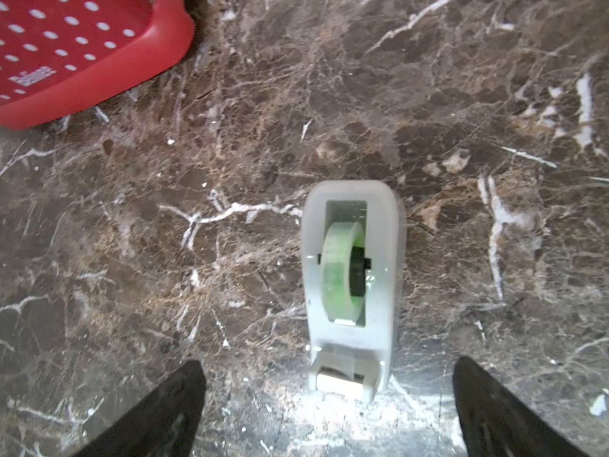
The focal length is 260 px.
Prompt: From the wrist camera view, how far is the tape dispenser at x=354, y=277 from the fingertips (inches)? Round it.
Response: 2 in

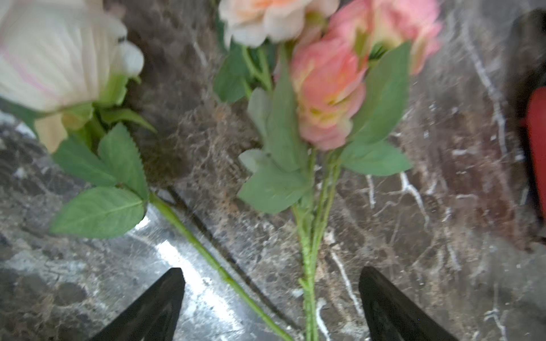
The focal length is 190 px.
Prompt: From the wrist camera view, how far is the bouquets at x=327, y=97 from the fingertips (inches)? Round it.
Response: 4 in

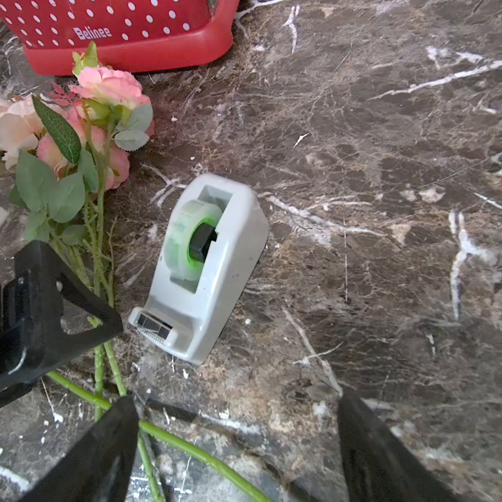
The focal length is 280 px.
Prompt: From the wrist camera view, how far is the grey-white dispenser from the fingertips (inches)? Round it.
Response: 4 in

